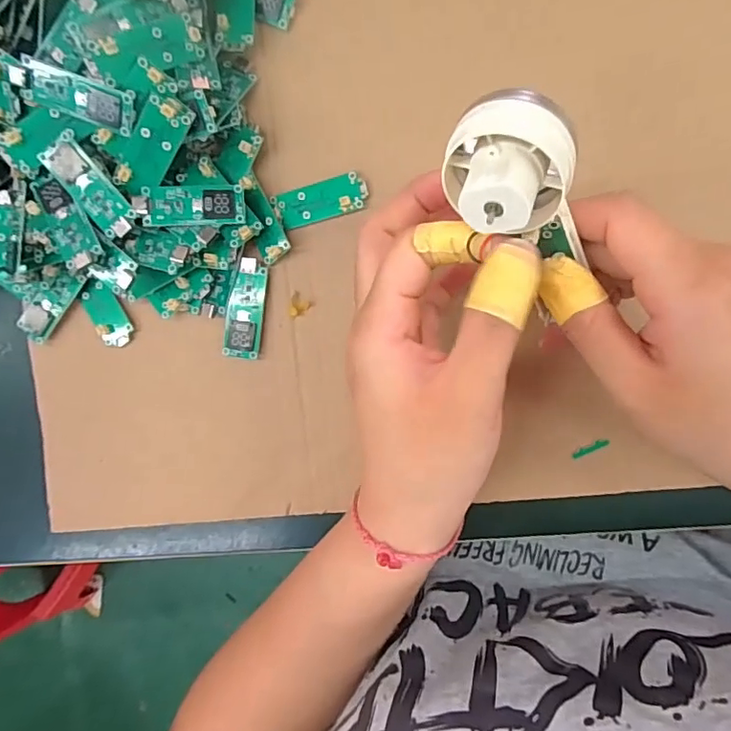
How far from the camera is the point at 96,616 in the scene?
44.09 inches

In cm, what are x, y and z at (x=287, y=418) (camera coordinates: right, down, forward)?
(-3.9, 2.8, 28.9)

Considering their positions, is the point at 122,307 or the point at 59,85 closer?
the point at 59,85

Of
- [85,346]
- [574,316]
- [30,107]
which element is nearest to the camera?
[574,316]

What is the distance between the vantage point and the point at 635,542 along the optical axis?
293mm

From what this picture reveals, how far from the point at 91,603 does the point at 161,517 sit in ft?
3.19

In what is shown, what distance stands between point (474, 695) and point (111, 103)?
0.29 m

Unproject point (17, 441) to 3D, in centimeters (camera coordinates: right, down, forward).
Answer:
(-19.6, 4.3, 32.7)

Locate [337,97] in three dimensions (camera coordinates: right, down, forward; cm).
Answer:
(-1.3, -13.8, 27.3)

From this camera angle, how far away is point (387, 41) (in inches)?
10.46

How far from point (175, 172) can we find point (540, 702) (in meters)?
0.29

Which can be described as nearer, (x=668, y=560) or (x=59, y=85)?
(x=59, y=85)

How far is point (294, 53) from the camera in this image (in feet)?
0.90

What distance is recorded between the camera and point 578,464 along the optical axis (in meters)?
0.26

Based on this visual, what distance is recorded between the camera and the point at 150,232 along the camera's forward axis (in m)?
0.28

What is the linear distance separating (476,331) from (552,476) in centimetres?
12.6

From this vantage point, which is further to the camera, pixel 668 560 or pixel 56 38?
pixel 668 560

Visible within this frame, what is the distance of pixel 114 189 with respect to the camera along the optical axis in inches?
10.41

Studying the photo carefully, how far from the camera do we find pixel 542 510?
1.001 feet

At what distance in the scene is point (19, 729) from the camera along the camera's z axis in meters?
1.21

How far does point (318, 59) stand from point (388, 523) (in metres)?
0.23

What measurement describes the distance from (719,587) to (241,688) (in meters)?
0.26

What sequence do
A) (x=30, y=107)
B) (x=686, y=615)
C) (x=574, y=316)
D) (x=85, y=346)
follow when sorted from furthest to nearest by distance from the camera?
(x=85, y=346) > (x=30, y=107) > (x=686, y=615) > (x=574, y=316)
